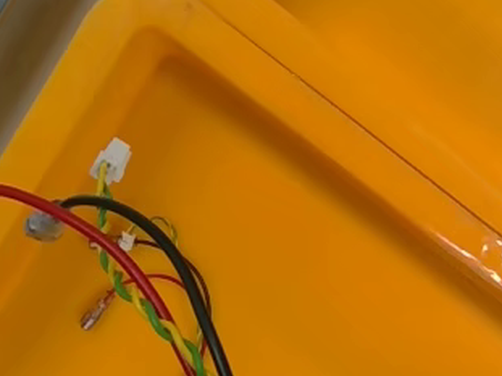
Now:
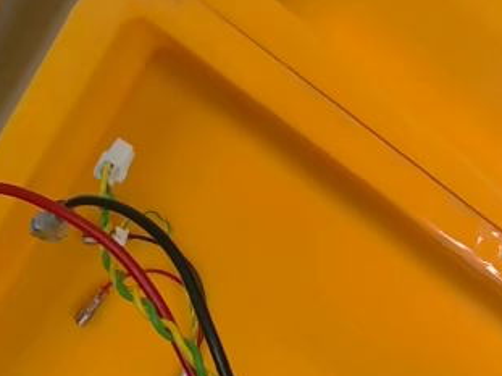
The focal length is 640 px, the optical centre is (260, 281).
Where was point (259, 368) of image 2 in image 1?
[262, 374]
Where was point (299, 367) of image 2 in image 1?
[302, 372]
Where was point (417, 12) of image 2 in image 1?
[423, 22]
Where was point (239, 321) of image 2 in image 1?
[243, 327]
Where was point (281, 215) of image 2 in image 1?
[286, 222]
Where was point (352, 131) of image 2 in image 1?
[360, 140]
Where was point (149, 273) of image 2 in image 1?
[151, 277]
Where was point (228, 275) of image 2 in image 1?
[233, 280]
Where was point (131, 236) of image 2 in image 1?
[137, 241]
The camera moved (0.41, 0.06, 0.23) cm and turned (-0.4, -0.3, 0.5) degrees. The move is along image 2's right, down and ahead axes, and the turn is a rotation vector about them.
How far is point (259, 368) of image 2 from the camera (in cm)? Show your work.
In image 1: (262, 374)
Lens distortion: small
Corrected for the turn = (262, 374) rotated by (0.4, 0.3, -0.5) degrees = (266, 369)
Shift in x = 266 - 259 = 7 px, too small to triangulate
Depth by eye ≈ 32.3 cm
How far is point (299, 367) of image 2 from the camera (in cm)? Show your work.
In image 1: (302, 372)
Lens distortion: small
Corrected for the turn = (302, 372) rotated by (0.4, 0.3, -0.5) degrees = (306, 367)
Shift in x = 306 - 299 = 7 px, too small to triangulate
Depth by eye ≈ 32.3 cm
